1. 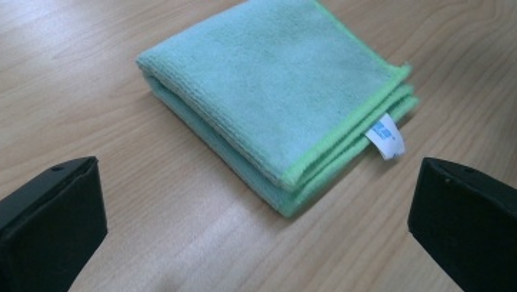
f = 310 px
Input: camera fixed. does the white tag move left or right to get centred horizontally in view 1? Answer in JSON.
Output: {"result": "left"}
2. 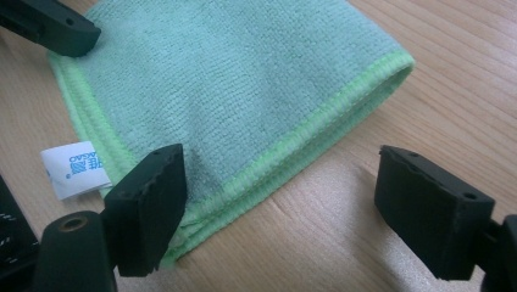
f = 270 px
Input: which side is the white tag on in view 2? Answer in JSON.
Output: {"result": "left"}
